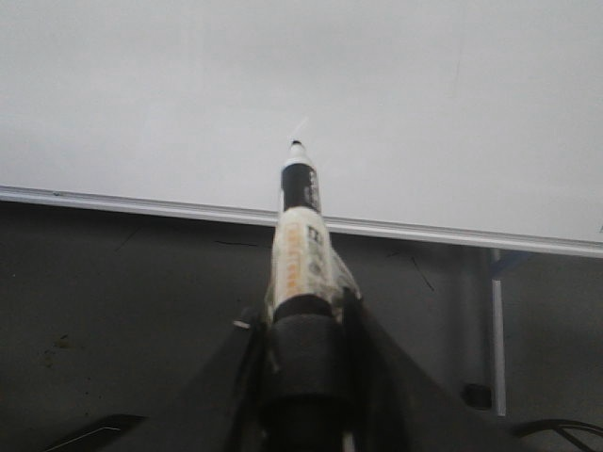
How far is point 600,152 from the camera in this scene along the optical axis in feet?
1.17

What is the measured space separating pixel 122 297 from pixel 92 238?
17.2 cm

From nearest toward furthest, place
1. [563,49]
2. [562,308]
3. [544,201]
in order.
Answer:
1. [563,49]
2. [544,201]
3. [562,308]

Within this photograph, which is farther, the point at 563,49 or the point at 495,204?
the point at 495,204

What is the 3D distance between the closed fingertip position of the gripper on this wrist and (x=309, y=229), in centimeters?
3.0

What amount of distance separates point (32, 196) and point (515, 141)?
0.44 metres

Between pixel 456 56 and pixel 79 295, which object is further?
pixel 79 295

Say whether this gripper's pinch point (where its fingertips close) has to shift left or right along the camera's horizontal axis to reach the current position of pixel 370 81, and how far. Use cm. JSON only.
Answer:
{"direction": "right", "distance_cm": 5.0}

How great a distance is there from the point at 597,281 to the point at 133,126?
1074 millimetres

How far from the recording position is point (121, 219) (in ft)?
3.81

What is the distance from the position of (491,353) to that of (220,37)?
36.27 inches

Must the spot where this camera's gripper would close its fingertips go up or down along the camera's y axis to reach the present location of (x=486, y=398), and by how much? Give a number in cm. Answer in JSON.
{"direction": "down", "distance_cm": 34.4}

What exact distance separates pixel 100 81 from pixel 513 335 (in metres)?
0.96

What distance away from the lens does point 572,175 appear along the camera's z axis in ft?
1.22

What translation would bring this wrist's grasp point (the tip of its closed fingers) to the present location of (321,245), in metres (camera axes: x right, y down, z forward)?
(0.003, -0.024, 0.005)

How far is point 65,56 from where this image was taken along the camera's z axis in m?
0.36

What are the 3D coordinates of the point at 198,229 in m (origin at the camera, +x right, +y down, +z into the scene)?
(-0.248, 0.035, 1.146)

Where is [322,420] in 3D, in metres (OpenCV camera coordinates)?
(0.004, 0.031, 0.069)

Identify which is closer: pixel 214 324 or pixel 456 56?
pixel 456 56

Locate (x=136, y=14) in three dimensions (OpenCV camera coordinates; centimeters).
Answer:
(-11.6, -14.4, 33.5)

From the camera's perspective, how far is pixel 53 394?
3.312 feet

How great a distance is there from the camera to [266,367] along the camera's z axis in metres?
0.09

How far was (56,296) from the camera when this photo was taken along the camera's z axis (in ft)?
3.59

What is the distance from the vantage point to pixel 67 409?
996mm

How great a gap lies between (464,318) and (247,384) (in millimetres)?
1055

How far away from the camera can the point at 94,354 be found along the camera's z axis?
3.410 ft

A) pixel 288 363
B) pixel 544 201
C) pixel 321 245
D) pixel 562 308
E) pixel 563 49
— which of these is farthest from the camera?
pixel 562 308
